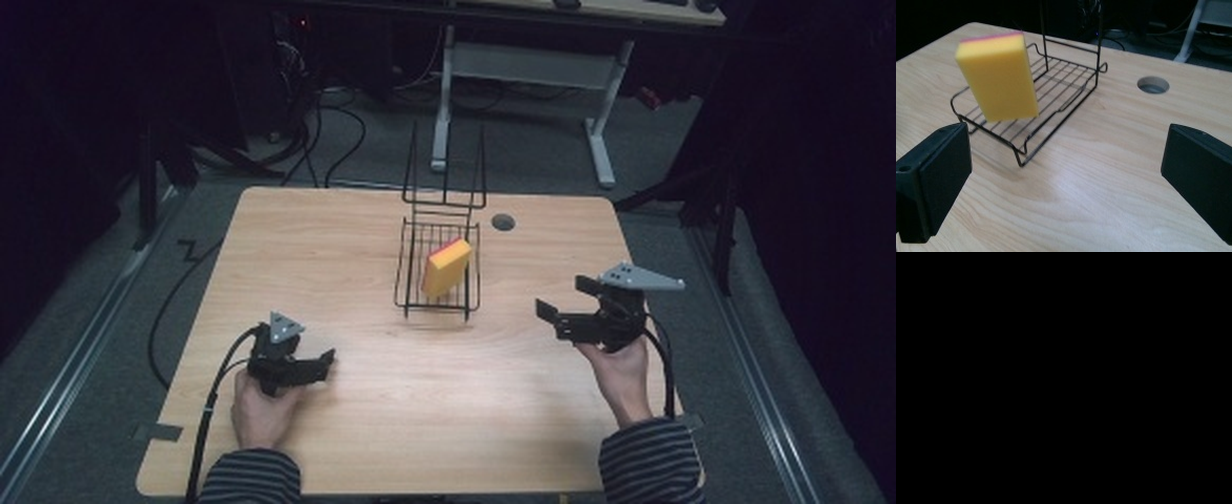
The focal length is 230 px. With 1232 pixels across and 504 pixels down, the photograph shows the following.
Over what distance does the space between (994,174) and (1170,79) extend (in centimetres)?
31.9

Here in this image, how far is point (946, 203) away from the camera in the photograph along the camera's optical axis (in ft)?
0.239

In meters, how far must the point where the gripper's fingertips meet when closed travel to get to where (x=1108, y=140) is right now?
0.206

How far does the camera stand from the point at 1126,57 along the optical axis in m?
0.452

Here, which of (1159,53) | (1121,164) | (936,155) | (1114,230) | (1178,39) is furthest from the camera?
(1178,39)

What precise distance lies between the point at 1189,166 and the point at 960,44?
230mm

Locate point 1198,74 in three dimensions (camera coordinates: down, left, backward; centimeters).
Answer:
(-8.7, -22.4, -39.6)

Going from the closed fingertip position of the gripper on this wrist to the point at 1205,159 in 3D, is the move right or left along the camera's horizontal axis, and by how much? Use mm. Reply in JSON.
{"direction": "right", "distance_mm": 44}

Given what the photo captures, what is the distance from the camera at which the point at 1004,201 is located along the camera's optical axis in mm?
257

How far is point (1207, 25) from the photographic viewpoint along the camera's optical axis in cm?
172.0

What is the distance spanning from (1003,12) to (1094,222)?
1.467m

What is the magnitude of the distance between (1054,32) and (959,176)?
1.734 meters

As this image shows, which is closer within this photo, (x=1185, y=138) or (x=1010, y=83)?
(x=1185, y=138)

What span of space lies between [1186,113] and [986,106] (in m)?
0.273

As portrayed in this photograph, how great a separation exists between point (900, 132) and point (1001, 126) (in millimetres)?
172

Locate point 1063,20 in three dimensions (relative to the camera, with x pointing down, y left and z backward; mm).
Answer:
(-730, 6, -1577)

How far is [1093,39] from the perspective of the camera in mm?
1782

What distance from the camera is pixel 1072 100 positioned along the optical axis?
350mm

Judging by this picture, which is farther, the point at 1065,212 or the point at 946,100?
the point at 946,100

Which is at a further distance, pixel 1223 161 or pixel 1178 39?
pixel 1178 39

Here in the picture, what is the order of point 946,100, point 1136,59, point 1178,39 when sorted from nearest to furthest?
point 946,100 < point 1136,59 < point 1178,39

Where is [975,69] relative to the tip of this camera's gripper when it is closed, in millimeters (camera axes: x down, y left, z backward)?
(-64, 92, -114)

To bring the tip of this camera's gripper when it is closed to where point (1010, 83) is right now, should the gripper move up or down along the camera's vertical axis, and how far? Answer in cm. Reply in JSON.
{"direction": "up", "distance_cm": 5.3}

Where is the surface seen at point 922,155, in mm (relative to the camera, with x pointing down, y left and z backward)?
(9, 42, -64)

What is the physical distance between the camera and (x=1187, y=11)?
1703 millimetres

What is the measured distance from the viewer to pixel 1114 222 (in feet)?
0.772

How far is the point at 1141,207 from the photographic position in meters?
0.245
